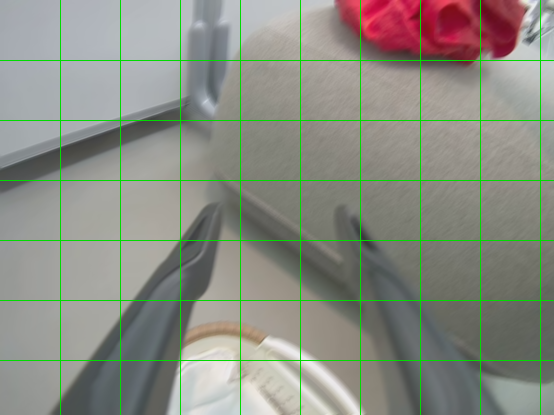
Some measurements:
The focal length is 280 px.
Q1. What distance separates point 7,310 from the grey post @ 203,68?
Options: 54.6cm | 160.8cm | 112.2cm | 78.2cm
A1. 54.6cm

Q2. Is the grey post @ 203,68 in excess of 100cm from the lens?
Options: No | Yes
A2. No

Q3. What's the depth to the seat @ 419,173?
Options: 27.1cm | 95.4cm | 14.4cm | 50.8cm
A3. 27.1cm

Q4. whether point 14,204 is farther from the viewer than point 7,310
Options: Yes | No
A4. Yes

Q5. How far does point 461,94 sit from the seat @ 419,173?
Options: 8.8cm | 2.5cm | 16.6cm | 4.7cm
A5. 8.8cm

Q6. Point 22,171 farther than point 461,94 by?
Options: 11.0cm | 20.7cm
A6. 20.7cm

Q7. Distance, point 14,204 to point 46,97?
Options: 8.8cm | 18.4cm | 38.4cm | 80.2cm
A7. 18.4cm

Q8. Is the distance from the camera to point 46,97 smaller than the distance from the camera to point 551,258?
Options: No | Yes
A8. No

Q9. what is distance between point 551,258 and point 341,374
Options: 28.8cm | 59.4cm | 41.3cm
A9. 28.8cm

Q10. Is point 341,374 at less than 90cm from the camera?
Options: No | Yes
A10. Yes

